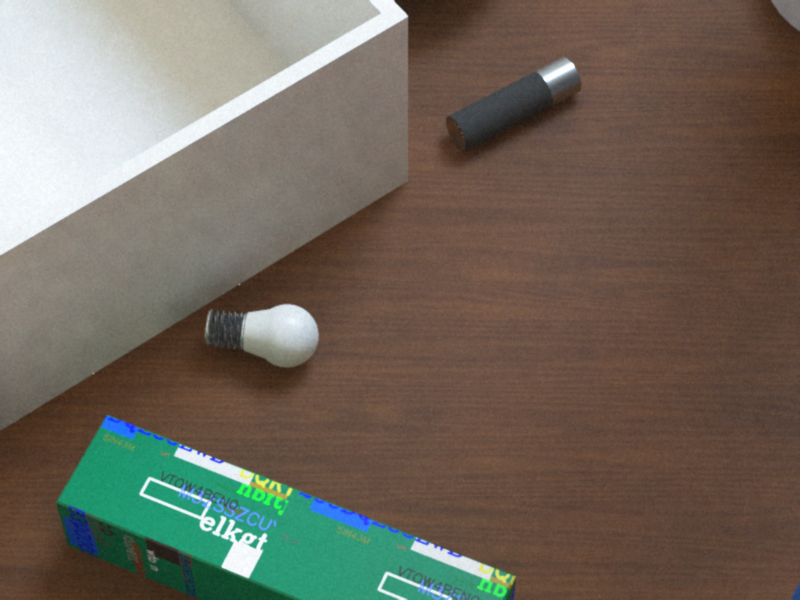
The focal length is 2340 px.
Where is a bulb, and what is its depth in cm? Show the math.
Location: (266, 333)
Edge pixels: (206, 322), (317, 341)
Size in the image = √((317 - 206)² + (341 - 322)²) = 113 px
Actual size ≈ 5.0 cm
Distance = focal length × actual size / size in the image = 2340 × 5.0 / 113 = 103.5 cm
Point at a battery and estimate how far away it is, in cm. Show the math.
Location: (513, 104)
Edge pixels: (451, 136), (576, 71)
Size in the image = √((576 - 451)² + (136 - 71)²) = 141 px
Actual size ≈ 6.7 cm
Distance = focal length × actual size / size in the image = 2340 × 6.7 / 141 = 111.2 cm
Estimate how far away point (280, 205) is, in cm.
102.6
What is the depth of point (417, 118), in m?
1.102
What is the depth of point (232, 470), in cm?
95.6
